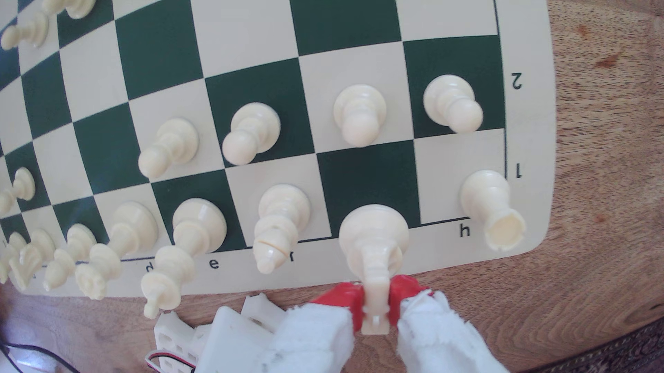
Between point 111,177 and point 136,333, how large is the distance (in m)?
0.10

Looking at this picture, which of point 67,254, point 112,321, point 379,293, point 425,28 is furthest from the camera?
point 112,321

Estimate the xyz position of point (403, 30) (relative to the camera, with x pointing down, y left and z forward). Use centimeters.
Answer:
(-5.8, -1.9, 13.9)

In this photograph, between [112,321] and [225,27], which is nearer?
[225,27]

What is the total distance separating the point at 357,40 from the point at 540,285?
0.14 m

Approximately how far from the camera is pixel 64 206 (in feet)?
0.57

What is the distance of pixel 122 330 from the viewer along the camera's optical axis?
21.0cm

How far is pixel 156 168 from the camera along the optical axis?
13.3 centimetres

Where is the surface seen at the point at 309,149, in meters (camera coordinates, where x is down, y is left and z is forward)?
(-0.017, 0.015, 0.159)

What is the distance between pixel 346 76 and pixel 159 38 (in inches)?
2.95

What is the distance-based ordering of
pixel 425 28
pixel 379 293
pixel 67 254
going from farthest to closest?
pixel 67 254 → pixel 425 28 → pixel 379 293

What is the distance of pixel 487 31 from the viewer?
5.41 inches

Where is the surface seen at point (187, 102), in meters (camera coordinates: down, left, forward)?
(-0.036, 0.062, 0.151)

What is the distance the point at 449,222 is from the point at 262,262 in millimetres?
81

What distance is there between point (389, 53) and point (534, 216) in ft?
0.31

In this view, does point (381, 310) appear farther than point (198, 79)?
No

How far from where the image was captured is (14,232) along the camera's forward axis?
0.18 metres

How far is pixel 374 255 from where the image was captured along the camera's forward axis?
121 mm

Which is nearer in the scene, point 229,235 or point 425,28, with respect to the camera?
point 425,28

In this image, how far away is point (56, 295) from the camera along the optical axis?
19.9 centimetres

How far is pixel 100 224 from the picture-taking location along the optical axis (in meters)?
0.18

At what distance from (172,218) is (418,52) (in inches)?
4.75

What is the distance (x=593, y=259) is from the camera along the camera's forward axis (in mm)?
185
